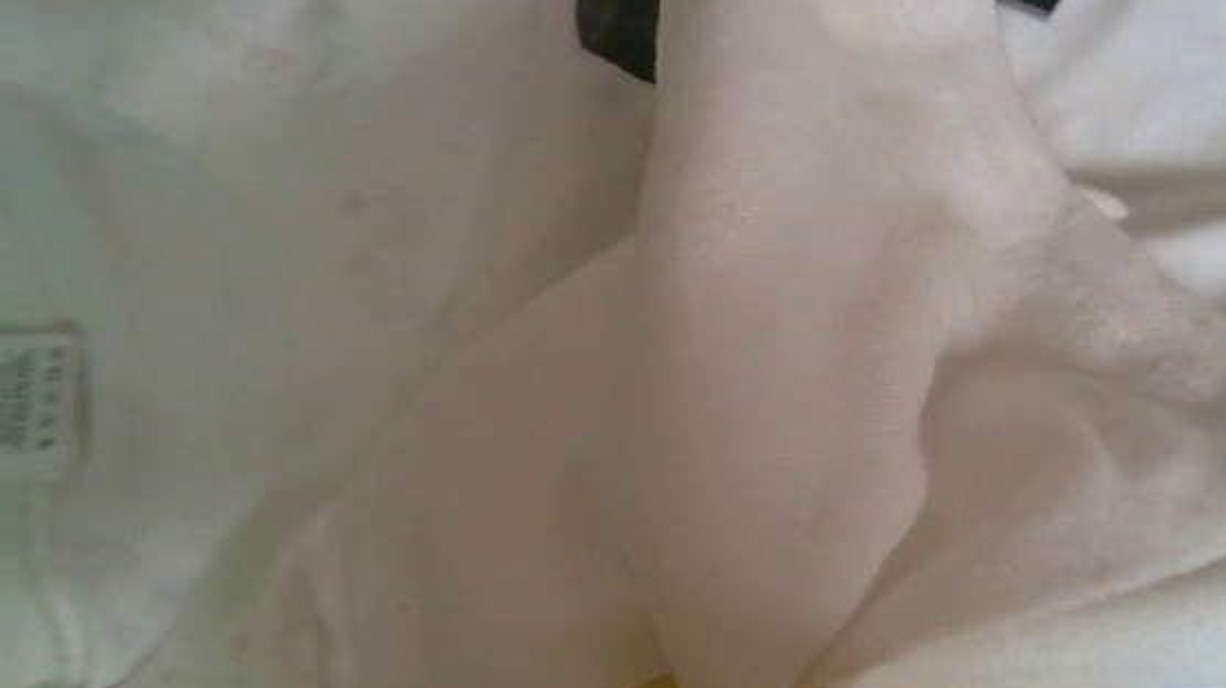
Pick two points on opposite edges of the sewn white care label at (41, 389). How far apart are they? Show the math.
True span ≈ 3.1 cm
Opposite edges: (41, 334), (41, 477)
Span in the image = 477 - 334 = 143 px
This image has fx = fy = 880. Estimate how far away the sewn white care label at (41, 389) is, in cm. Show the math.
Distance from the camera = focal length × true span / span in the image = 880 × 3.1 / 143 = 19.1 cm
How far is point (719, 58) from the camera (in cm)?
11.4
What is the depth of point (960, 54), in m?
0.15
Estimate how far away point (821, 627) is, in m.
0.09
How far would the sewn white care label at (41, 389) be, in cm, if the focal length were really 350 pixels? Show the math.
Distance from the camera = focal length × true span / span in the image = 350 × 3.1 / 143 = 7.6 cm
